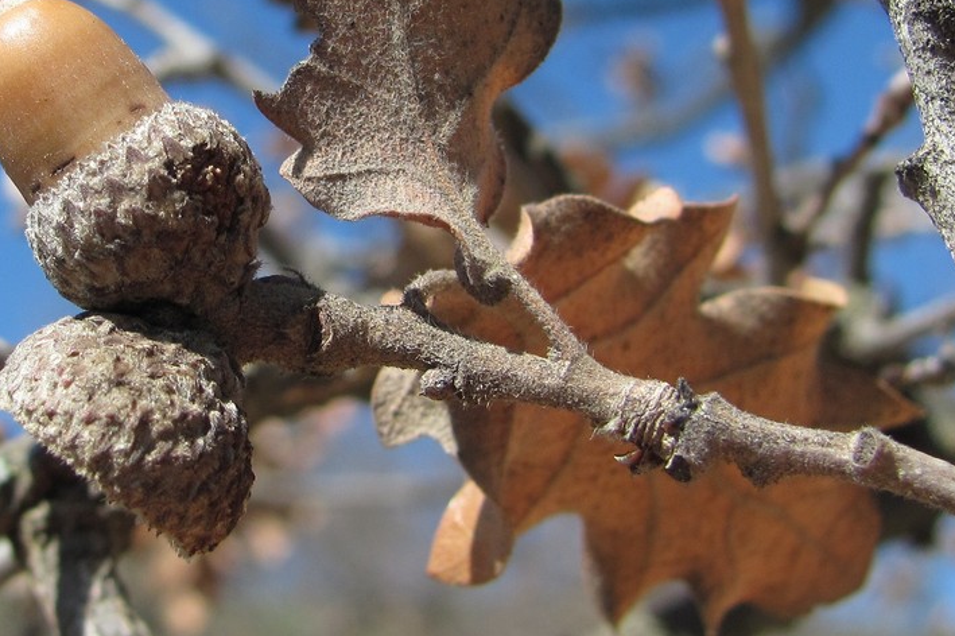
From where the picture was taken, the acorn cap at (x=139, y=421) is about 3.9 inches away.
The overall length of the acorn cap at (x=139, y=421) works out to 0.6 inches.
